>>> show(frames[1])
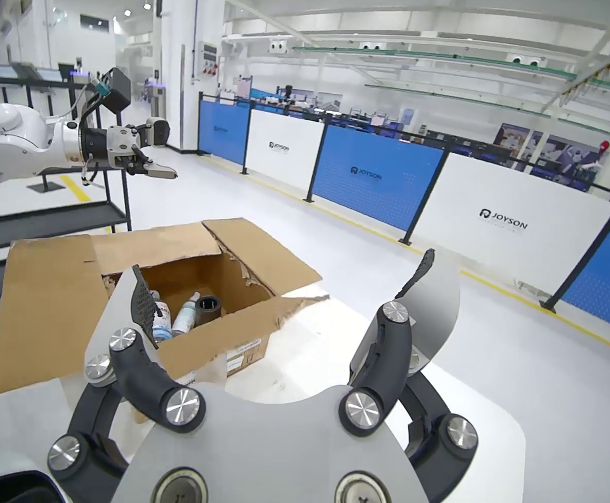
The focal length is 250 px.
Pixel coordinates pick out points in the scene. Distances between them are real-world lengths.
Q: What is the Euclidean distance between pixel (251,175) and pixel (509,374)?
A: Best guess: 3.90 m.
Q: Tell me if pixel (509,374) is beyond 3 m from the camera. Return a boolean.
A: False
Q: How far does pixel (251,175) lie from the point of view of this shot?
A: 4.05 m or so.
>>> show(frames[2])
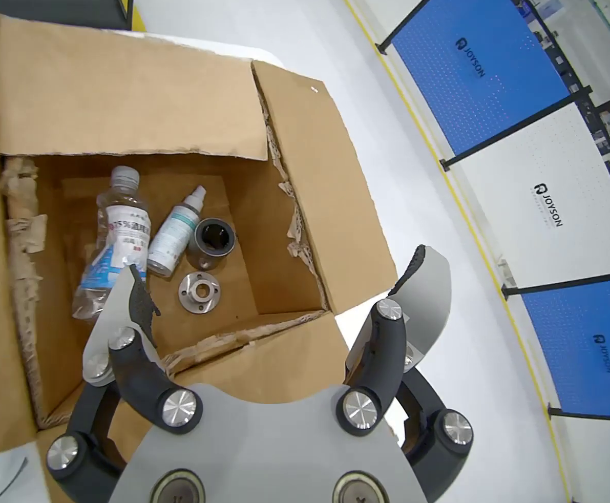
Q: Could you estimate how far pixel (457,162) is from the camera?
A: Approximately 2.51 m.
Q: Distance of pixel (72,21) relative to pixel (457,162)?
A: I get 3.04 m.
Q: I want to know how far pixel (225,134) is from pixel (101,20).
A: About 1.45 m.
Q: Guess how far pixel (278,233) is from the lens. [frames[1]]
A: Approximately 2.45 m.
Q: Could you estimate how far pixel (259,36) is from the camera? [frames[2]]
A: Approximately 1.53 m.
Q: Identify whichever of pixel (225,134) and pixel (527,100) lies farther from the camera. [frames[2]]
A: My answer is pixel (527,100).
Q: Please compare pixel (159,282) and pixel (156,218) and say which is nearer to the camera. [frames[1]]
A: Pixel (159,282) is the nearer one.
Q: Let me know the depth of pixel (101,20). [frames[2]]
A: It's 0.92 m away.
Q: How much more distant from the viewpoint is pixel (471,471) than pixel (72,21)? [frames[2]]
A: Close to 0.81 m.
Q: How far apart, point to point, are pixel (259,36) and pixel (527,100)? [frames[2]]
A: It comes to 2.22 m.
